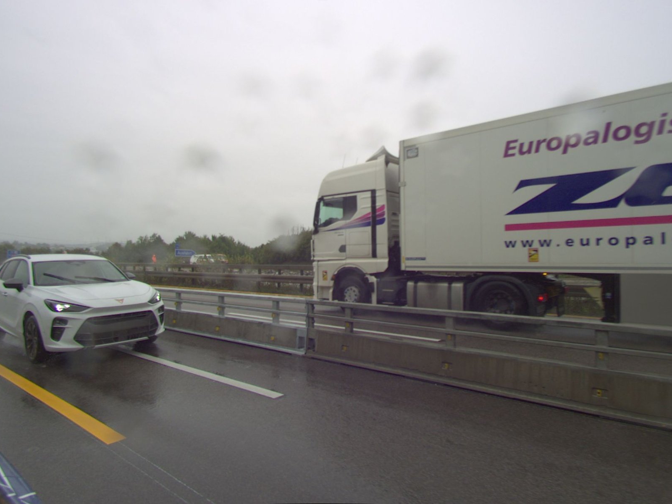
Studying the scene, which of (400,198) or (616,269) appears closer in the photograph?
(616,269)

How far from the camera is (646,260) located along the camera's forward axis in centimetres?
671

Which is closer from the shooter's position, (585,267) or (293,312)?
(585,267)

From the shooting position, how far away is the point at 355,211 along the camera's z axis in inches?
406

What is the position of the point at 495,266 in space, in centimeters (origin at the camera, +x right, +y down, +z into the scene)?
(307, 26, 812)

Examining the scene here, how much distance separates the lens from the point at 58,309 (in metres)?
6.45

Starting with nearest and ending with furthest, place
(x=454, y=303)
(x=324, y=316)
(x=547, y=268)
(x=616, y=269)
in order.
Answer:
1. (x=616, y=269)
2. (x=547, y=268)
3. (x=454, y=303)
4. (x=324, y=316)

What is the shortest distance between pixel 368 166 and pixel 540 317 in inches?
259

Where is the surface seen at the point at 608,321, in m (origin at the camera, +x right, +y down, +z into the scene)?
(2.49, 0.62, 3.89)

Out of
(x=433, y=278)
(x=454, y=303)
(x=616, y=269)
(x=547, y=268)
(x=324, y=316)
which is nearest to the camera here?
(x=616, y=269)

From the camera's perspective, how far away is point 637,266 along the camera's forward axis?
265 inches

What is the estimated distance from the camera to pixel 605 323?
3.92 m

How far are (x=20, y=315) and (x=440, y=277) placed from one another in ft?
24.9

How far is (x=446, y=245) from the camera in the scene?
9.00m

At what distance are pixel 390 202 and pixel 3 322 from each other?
309 inches

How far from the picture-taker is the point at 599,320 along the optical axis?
154 inches

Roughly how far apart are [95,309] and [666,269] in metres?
9.02

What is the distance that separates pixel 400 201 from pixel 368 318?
2.77m

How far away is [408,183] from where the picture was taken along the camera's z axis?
9419mm

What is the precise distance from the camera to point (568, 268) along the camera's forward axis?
735cm

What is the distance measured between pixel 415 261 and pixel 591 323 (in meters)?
5.38

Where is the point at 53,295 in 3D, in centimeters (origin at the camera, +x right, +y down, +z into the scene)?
(-449, 68, 656)

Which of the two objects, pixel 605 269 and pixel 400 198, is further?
pixel 400 198
